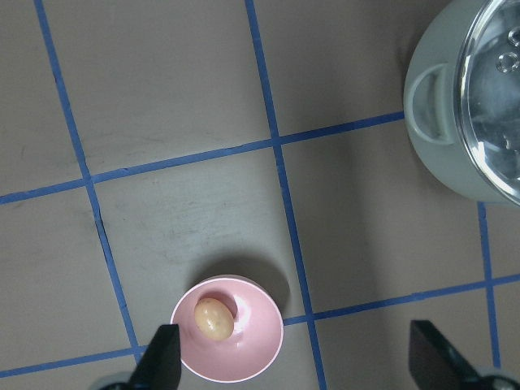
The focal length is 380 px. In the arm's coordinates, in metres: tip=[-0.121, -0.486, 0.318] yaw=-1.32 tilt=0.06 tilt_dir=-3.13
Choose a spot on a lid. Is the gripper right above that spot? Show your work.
Lid: at (491, 28)
Where the gripper would land: (275, 201)
Offset right in the image: about 0.183 m
Offset up in the image: about 0.172 m
Image right, in the arm's axes = (cos(yaw), sin(yaw)) = (cos(-1.32), sin(-1.32)) = (0.248, -0.969)
Image up, in the arm's axes = (-sin(yaw), cos(yaw)) = (0.969, 0.248)
Move = offset right * image right + offset up * image up = 0.183 * (0.248, -0.969) + 0.172 * (0.969, 0.248) = (0.212, -0.135) m
Target = tip + move = (-0.121, -0.486) + (0.212, -0.135) = (0.091, -0.621) m
Distance to move = sqrt(0.212^2 + (-0.135)^2) = 0.251 m
Lined up (within 0.02 m)? 0.251 >= 0.02, so no
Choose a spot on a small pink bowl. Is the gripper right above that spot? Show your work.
Small pink bowl: at (233, 359)
Where the gripper would land: (275, 201)
Offset right in the image: about -0.055 m
Offset up in the image: about -0.202 m
Image right, in the arm's axes = (cos(yaw), sin(yaw)) = (cos(-1.32), sin(-1.32)) = (0.248, -0.969)
Image up, in the arm's axes = (-sin(yaw), cos(yaw)) = (0.969, 0.248)
Move = offset right * image right + offset up * image up = -0.055 * (0.248, -0.969) + (-0.202) * (0.969, 0.248) = (-0.209, 0.003) m
Target = tip + move = (-0.121, -0.486) + (-0.209, 0.003) = (-0.330, -0.483) m
Distance to move = sqrt((-0.209)^2 + 0.003^2) = 0.209 m
Lined up (within 0.02 m)? 0.209 >= 0.02, so no
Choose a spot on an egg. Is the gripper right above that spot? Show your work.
Egg: at (214, 318)
Where the gripper would land: (275, 201)
Offset right in the image: about -0.076 m
Offset up in the image: about -0.140 m
Image right, in the arm's axes = (cos(yaw), sin(yaw)) = (cos(-1.32), sin(-1.32)) = (0.248, -0.969)
Image up, in the arm's axes = (-sin(yaw), cos(yaw)) = (0.969, 0.248)
Move = offset right * image right + offset up * image up = -0.076 * (0.248, -0.969) + (-0.140) * (0.969, 0.248) = (-0.155, 0.039) m
Target = tip + move = (-0.121, -0.486) + (-0.155, 0.039) = (-0.276, -0.447) m
Distance to move = sqrt((-0.155)^2 + 0.039^2) = 0.160 m
Lined up (within 0.02 m)? 0.160 >= 0.02, so no
